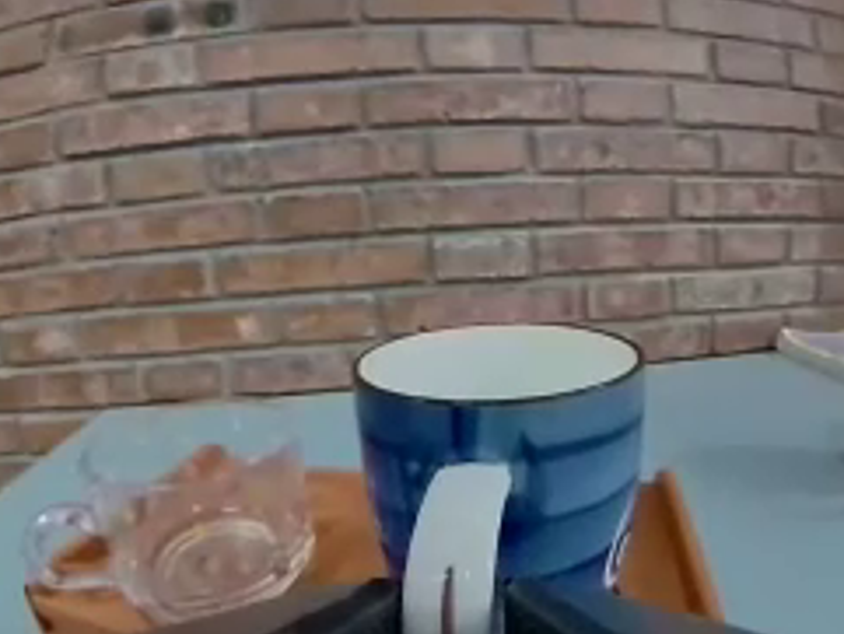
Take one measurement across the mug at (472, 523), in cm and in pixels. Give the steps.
Real size ≈ 6.0 cm
Endpoints: (379, 523), (628, 523)
Size in pixels = 628 − 379 = 249 px
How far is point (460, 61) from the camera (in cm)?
54.0
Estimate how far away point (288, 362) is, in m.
0.590
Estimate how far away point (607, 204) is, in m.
0.588
